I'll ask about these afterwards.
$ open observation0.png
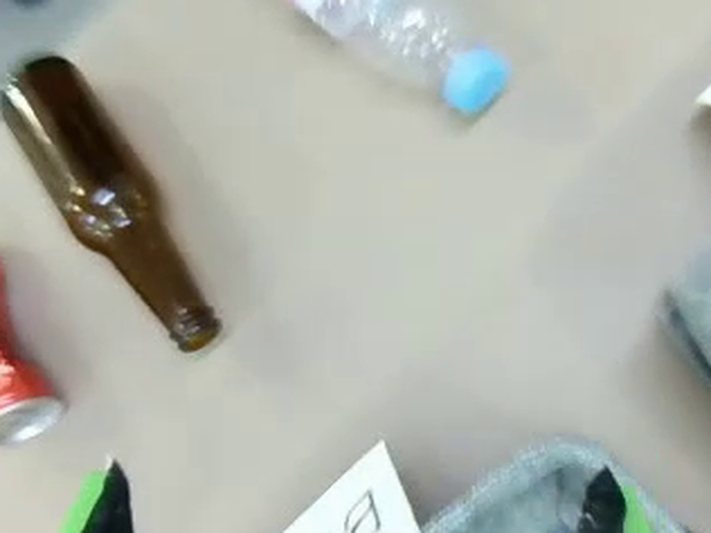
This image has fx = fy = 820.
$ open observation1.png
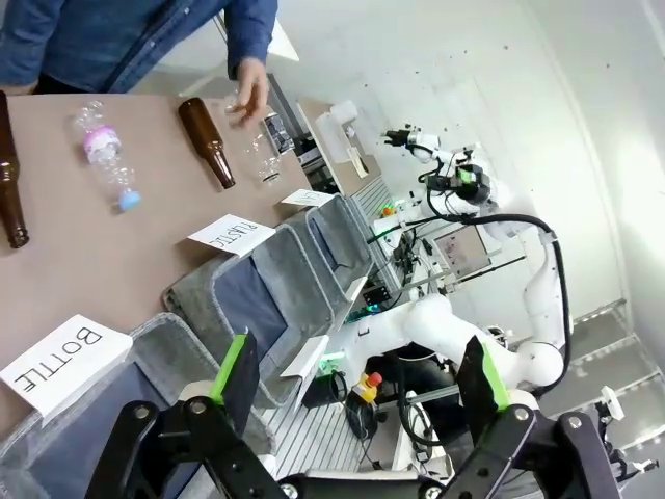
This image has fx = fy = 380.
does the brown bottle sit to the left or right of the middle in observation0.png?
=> Left.
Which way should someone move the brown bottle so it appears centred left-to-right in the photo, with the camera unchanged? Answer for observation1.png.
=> Right.
